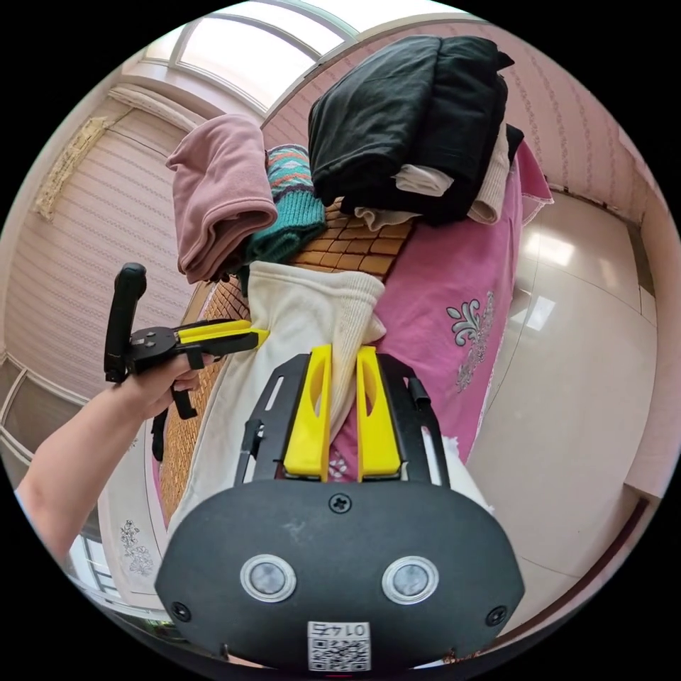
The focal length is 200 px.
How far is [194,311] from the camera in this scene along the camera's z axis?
1.250 metres

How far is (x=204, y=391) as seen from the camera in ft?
1.490

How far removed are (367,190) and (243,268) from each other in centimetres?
37.1

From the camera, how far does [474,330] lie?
20.1 centimetres

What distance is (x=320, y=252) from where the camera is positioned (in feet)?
1.053

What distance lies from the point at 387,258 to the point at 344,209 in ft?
0.537

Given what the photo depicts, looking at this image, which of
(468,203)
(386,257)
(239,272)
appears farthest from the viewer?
(239,272)

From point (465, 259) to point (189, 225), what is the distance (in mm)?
475

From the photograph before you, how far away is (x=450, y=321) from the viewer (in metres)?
0.195

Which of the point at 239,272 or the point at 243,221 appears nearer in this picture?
the point at 243,221

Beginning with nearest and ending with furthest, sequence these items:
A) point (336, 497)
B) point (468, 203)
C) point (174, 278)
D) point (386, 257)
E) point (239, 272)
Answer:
point (336, 497)
point (468, 203)
point (386, 257)
point (239, 272)
point (174, 278)

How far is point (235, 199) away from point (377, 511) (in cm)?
38.1

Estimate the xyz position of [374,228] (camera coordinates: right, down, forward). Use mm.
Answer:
(45, -168, 247)

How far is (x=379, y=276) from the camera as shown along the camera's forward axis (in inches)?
8.72

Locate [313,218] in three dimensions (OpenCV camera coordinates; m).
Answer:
(-0.055, -0.248, 0.331)

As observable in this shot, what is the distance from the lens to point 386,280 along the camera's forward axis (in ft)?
0.729

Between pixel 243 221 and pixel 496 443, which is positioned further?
pixel 496 443

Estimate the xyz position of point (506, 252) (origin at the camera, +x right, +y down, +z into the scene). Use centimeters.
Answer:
(22.4, -13.2, 19.9)

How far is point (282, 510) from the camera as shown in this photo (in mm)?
42

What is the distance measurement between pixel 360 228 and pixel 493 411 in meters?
0.745

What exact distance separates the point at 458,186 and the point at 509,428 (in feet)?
2.517

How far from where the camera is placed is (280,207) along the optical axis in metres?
0.346

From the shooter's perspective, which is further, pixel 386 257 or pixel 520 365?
pixel 520 365
